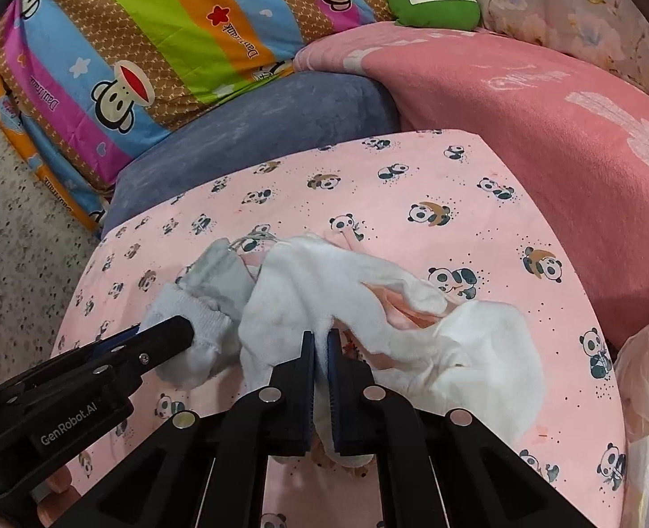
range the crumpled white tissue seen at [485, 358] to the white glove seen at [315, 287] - 8.4cm
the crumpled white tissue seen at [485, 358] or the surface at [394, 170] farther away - The surface at [394, 170]
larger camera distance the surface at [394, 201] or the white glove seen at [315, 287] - The surface at [394, 201]
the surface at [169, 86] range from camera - 58.3cm
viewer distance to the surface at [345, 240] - 21.5cm
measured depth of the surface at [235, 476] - 4.5cm
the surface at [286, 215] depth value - 25.8cm
